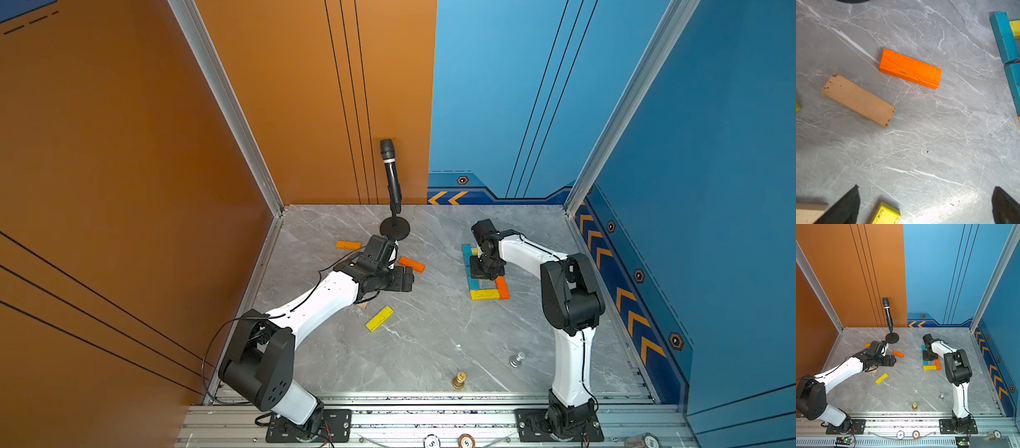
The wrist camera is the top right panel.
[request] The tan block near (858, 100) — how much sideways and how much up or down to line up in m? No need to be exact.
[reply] The end effector points straight at the tan block near (858, 100) after shifting 0.09 m to the left and 0.02 m up.
